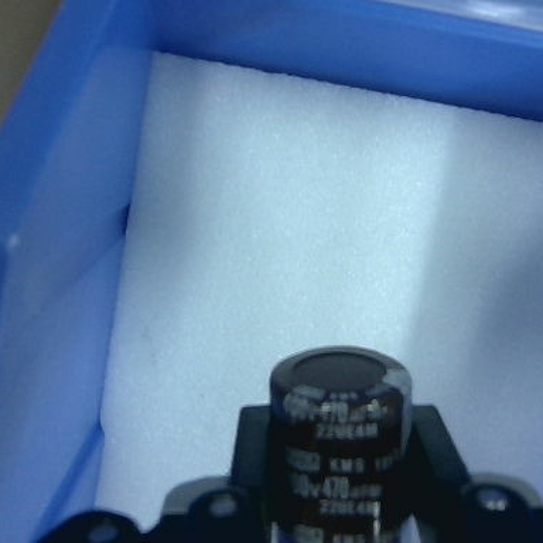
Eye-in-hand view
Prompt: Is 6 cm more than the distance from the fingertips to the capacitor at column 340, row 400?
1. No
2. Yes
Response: 2

